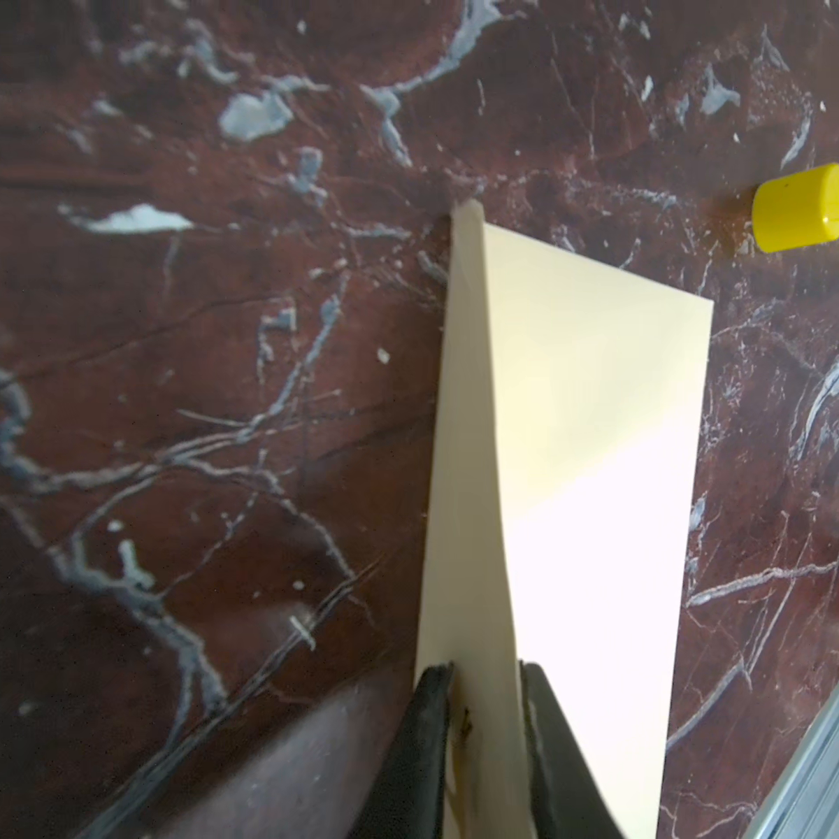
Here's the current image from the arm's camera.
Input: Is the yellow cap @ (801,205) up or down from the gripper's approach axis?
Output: Up.
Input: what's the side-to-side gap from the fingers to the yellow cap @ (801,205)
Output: Right: 4.6 in.
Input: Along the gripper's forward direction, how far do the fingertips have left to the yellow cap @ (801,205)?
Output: 4.9 in.
